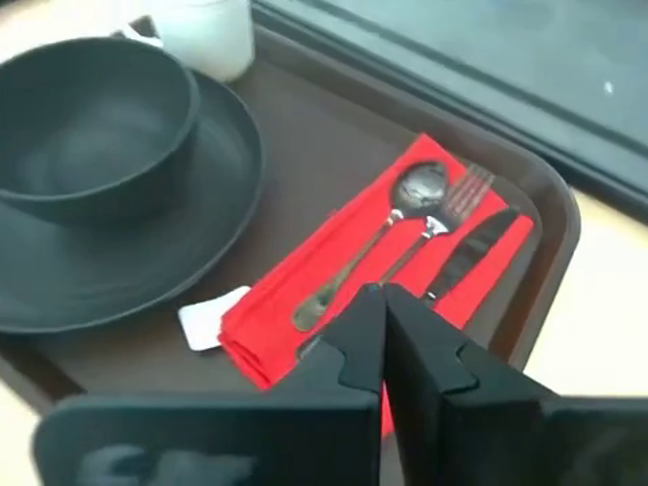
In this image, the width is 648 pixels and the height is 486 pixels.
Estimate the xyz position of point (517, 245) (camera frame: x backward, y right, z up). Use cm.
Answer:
(-33.2, 14.8, -0.2)

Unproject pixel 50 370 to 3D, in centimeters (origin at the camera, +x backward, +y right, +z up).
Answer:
(-27.9, -17.2, -8.0)

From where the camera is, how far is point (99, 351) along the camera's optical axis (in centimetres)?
28.7

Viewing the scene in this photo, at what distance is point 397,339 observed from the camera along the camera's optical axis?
0.083m

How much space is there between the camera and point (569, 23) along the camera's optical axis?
1.743ft

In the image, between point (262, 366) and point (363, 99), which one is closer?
point (262, 366)

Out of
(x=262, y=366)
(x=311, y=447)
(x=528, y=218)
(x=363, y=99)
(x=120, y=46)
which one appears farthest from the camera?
(x=363, y=99)

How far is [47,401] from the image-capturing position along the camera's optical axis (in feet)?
0.844

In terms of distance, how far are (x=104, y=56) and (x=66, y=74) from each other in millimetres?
31

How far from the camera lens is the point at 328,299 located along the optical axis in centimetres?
30.1

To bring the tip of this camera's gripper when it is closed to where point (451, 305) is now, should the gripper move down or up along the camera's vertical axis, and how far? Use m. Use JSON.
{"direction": "down", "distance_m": 0.025}

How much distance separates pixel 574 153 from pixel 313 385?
0.390 meters

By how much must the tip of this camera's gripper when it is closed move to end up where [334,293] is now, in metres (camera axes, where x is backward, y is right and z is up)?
(-0.195, -0.007, -0.016)

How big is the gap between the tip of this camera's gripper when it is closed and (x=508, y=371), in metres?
0.045

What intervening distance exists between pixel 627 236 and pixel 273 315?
0.286 meters

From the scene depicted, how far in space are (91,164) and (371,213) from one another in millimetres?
214

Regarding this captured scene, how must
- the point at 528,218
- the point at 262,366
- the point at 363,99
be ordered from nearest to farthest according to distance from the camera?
1. the point at 262,366
2. the point at 528,218
3. the point at 363,99

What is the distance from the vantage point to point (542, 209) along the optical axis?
346mm

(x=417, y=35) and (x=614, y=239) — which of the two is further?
(x=417, y=35)

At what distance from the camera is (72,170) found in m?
0.325

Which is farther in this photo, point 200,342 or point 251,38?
point 251,38

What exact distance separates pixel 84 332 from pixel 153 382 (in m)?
0.061

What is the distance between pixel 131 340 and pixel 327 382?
266 millimetres

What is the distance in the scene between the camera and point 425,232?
0.336 meters

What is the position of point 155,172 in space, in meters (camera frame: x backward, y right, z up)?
(-0.265, -0.100, 0.042)

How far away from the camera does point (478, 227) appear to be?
340mm

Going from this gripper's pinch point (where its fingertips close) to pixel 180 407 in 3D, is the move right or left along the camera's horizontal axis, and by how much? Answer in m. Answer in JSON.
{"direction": "left", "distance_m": 0.025}
